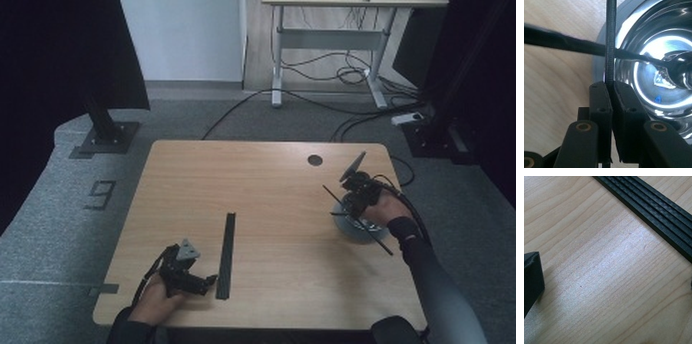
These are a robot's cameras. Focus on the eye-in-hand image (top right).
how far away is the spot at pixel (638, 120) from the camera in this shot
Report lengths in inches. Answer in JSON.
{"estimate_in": 3.1}
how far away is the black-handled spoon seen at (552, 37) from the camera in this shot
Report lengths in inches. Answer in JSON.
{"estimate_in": 3.8}
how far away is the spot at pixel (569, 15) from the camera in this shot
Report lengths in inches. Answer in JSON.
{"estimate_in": 6.8}
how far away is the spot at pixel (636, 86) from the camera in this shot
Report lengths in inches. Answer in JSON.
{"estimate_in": 7.3}
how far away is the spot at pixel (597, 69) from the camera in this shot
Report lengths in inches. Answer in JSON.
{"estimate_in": 7.1}
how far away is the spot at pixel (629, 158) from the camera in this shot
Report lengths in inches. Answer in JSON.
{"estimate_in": 3.2}
